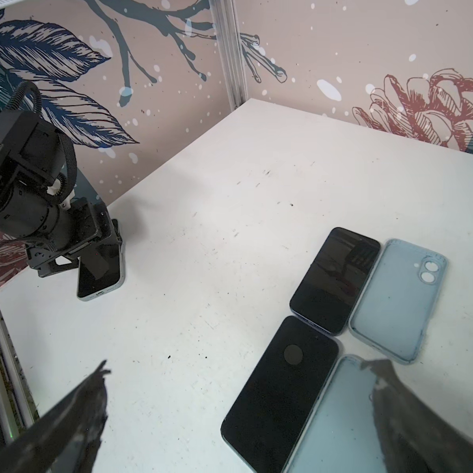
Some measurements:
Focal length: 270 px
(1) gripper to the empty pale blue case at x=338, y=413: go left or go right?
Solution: right
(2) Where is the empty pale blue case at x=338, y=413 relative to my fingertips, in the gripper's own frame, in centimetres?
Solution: 10.3 cm to the right, 19.0 cm down, 10.3 cm forward
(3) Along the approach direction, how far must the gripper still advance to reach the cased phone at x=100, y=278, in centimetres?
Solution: about 29.5 cm
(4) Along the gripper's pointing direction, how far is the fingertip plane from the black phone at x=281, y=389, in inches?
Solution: about 4.9 in
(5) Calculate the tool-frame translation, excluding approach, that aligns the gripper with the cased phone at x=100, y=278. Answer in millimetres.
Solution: 222 mm to the left, 170 mm down
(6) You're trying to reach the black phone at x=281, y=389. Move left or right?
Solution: right
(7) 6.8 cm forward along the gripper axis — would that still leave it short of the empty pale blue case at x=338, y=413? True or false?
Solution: true
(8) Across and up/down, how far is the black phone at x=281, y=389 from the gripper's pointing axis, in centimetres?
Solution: 4.7 cm to the right, 18.7 cm down
